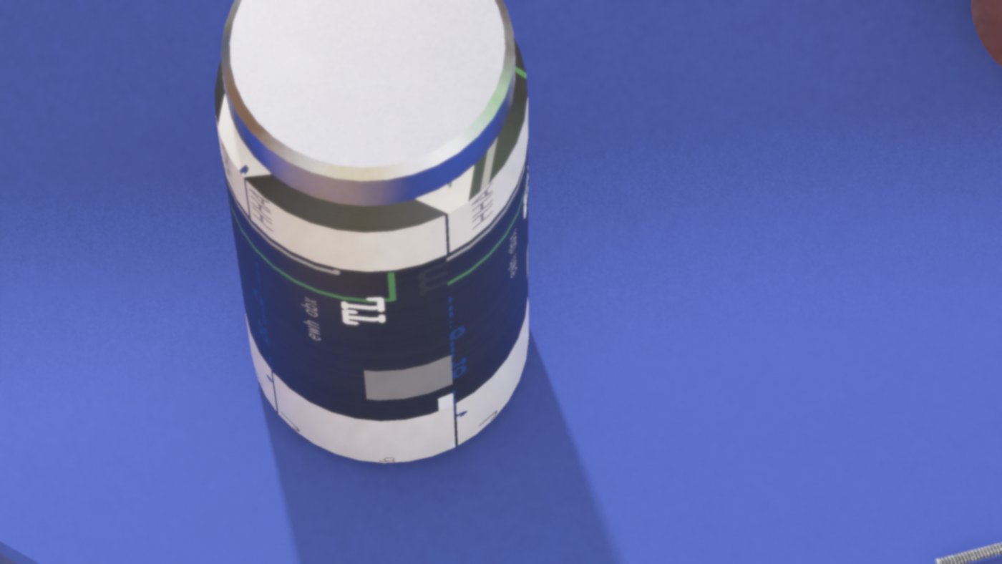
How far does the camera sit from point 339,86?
2.631 ft

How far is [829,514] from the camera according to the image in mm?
916

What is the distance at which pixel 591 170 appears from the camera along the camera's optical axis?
95.5 cm

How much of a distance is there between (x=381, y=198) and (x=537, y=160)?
15.8 centimetres

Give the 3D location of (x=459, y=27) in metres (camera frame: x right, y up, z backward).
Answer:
(-0.009, 0.052, -0.808)

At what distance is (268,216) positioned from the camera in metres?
0.820

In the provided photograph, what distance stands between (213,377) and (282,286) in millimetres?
89

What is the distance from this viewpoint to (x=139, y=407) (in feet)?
3.047

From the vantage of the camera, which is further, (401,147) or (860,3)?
(860,3)

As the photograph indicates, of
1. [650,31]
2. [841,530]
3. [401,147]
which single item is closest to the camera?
[401,147]

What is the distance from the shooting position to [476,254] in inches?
32.96

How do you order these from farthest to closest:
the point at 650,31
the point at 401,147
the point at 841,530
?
the point at 650,31 → the point at 841,530 → the point at 401,147

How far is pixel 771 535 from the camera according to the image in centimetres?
91.3

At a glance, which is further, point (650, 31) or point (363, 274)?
point (650, 31)

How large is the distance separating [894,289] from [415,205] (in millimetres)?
173

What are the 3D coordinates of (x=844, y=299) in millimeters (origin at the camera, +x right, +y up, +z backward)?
(81, -4, -940)

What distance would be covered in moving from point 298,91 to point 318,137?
0.037ft

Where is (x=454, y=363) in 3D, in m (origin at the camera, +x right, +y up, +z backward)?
(-0.010, -0.018, -0.877)

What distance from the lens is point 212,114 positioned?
96.3 centimetres

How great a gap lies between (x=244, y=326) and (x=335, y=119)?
0.486 ft

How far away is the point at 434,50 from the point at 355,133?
0.025 metres

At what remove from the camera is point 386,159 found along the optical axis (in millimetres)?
795

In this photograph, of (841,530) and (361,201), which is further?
(841,530)
